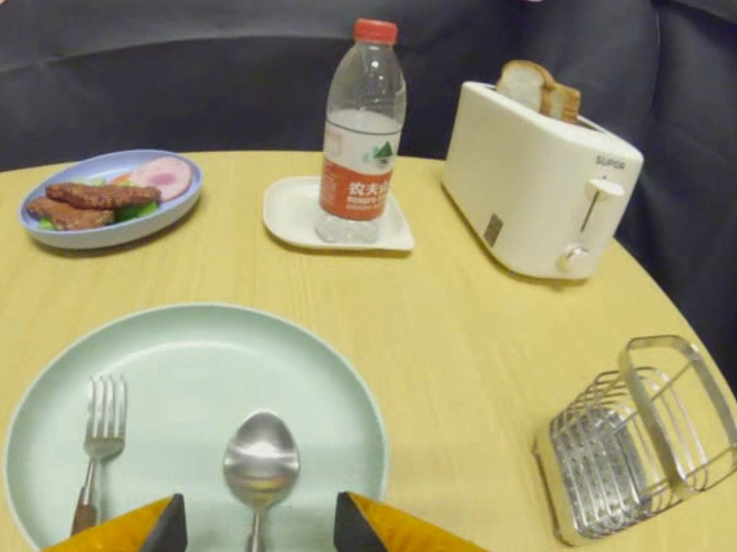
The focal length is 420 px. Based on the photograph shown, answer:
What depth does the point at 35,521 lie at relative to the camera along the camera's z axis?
0.118 meters

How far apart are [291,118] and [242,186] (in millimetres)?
240

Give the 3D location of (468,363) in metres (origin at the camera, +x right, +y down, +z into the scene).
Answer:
(0.075, 0.069, 0.294)

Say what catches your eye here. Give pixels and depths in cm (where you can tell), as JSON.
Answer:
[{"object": "white toaster", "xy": [541, 179], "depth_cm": 32.5}, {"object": "spoon", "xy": [259, 501], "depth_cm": 17.2}, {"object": "wire cutlery holder", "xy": [640, 439]}, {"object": "water bottle", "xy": [360, 133]}, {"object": "fork", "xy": [102, 439], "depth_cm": 17.8}, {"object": "pale green plate", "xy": [199, 360], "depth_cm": 24.3}]

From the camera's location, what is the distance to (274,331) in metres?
0.255

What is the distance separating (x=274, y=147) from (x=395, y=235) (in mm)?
370

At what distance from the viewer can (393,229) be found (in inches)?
16.45

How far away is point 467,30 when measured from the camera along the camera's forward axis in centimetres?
58.6

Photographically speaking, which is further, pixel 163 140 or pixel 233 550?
pixel 163 140

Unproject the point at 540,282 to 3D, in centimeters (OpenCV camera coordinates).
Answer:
(17.5, 0.3, 39.8)

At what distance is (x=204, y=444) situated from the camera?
0.645 feet

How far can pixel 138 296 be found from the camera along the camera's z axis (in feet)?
0.960

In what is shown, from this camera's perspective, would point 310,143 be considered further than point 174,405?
Yes

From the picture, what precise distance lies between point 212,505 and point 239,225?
0.306 metres

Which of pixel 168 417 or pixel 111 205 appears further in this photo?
pixel 111 205

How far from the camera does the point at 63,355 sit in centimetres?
19.5

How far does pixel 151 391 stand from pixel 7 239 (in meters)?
0.313

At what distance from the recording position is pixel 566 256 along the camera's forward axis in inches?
14.19
